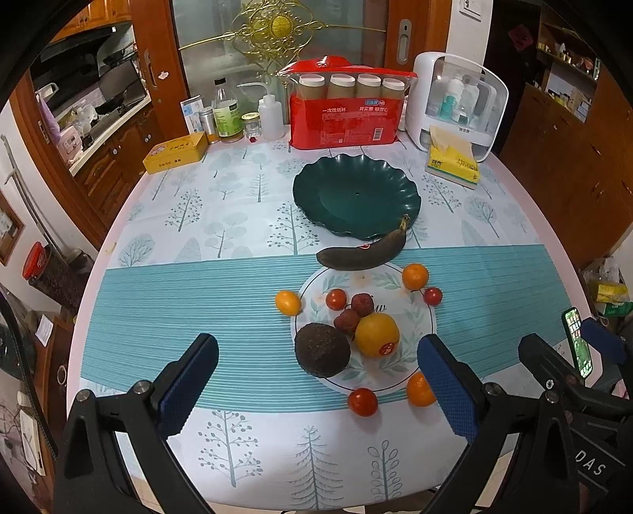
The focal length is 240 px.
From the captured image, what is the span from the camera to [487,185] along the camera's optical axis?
1.636 ft

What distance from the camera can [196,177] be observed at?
0.509 metres

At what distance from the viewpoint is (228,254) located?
14.93 inches

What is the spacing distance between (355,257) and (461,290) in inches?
7.26

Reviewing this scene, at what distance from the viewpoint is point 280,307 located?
30.7 centimetres

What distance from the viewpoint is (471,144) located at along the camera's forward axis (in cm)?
50.5

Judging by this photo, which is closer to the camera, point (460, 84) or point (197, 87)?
point (460, 84)

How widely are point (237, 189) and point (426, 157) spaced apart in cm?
48.2

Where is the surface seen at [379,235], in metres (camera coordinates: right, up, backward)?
(0.106, 0.054, -0.390)

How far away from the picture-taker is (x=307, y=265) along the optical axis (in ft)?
1.200

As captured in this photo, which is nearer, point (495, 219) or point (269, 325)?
point (269, 325)

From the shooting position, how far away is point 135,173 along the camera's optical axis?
1.312m

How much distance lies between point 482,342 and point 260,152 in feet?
2.045

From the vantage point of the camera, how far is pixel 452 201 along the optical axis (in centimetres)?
45.3

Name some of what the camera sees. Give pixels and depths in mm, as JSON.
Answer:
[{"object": "yellow tissue pack", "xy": [453, 164], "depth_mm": 459}, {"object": "yellow tin", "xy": [176, 152], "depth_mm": 516}, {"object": "blackened banana", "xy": [362, 253], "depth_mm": 339}, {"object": "dark avocado", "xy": [322, 350], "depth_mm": 240}, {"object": "empty dark green scalloped plate", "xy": [356, 195], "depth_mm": 444}, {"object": "sticker", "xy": [387, 348], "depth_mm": 259}]

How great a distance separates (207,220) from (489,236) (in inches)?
22.16

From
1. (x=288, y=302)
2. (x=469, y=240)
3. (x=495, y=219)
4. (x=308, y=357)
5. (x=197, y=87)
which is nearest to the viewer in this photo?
(x=308, y=357)

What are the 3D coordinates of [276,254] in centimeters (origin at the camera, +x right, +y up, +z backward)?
(-6.0, 2.2, -37.9)
